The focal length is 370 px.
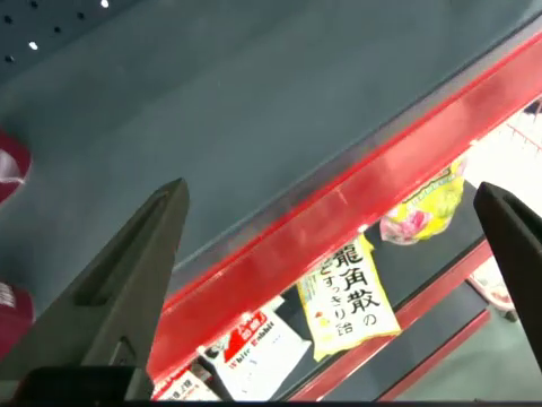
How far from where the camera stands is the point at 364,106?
21.0 centimetres

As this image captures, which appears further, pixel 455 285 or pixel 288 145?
pixel 455 285

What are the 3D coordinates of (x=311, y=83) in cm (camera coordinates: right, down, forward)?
(2.6, -7.7, 23.7)

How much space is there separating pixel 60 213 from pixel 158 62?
0.464 feet

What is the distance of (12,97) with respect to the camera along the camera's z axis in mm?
357

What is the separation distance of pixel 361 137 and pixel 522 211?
10.7 cm

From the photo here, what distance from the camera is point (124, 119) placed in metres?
0.285

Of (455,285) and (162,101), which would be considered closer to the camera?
(162,101)

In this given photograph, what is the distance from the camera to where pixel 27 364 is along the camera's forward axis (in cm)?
6.9

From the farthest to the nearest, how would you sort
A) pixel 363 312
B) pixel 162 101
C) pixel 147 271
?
pixel 363 312 > pixel 162 101 > pixel 147 271

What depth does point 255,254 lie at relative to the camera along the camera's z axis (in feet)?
0.652

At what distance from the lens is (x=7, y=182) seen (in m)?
0.272

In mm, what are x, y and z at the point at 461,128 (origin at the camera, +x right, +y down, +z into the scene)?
(115, -45, 213)

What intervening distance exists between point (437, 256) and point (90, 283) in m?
0.576

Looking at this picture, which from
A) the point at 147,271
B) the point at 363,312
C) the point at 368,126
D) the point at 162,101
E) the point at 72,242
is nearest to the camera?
the point at 147,271

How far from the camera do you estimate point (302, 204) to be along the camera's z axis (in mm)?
196

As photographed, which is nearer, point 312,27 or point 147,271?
point 147,271

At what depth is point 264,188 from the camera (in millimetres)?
204

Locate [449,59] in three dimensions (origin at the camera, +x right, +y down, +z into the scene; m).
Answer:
(0.105, -0.084, 0.208)

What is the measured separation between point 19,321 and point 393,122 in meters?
0.220

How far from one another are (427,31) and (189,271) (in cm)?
20.5

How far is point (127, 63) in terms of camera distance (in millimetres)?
328

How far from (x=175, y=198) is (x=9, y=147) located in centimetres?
22.4
